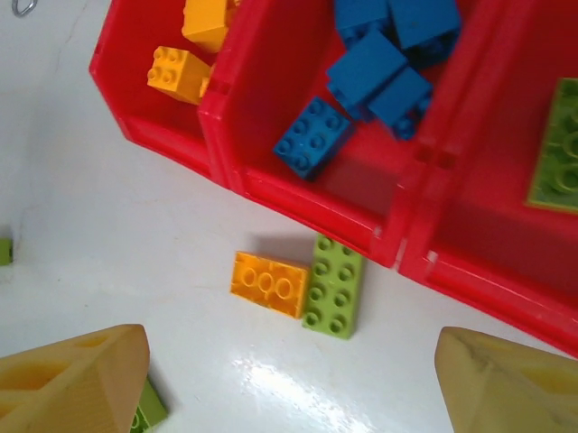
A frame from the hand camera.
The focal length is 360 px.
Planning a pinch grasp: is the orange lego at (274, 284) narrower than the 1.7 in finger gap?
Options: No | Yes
Yes
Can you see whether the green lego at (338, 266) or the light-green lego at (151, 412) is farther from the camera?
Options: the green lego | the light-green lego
the light-green lego
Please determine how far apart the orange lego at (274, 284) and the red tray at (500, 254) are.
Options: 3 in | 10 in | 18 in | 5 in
5 in
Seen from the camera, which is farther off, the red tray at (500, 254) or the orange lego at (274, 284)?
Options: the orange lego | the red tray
the orange lego
